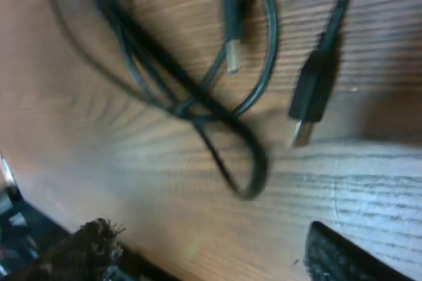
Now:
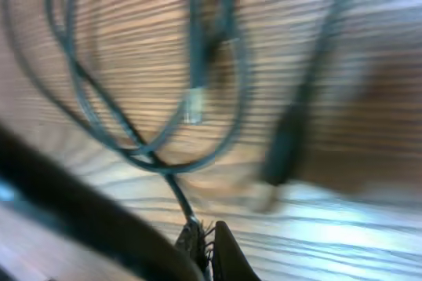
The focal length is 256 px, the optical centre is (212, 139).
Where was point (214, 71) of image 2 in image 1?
[247, 26]
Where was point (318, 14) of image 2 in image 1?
out of view
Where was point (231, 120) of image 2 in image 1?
[262, 71]
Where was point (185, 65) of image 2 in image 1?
[220, 24]
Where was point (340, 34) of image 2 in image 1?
out of view
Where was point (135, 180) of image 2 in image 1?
[175, 134]
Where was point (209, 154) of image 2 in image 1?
[243, 104]
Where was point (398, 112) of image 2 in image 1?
[417, 50]
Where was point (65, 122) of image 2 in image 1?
[109, 88]
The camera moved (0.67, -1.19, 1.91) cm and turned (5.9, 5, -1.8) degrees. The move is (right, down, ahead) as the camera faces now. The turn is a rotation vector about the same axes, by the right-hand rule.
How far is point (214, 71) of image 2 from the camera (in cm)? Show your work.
In image 1: (247, 26)
Lens distortion: small
Corrected for the turn = (247, 26) rotated by (-5.9, -5, 1.8) degrees = (226, 58)
Disparity in y = 58 - 71 = -13 px
Pixels from centre = 58 - 139 = -81 px
Depth = (focal length * move down - pixels from centre * move ahead) / disparity = (256 * (-1.19) - (-81) * 1.91) / (-13) = (-304.64 - (-154.71)) / (-13) = -149.93 / (-13) = 11.5 cm
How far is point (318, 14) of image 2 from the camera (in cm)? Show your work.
In image 1: out of view, so can't triangulate
Depth by eye: about 8.8 cm
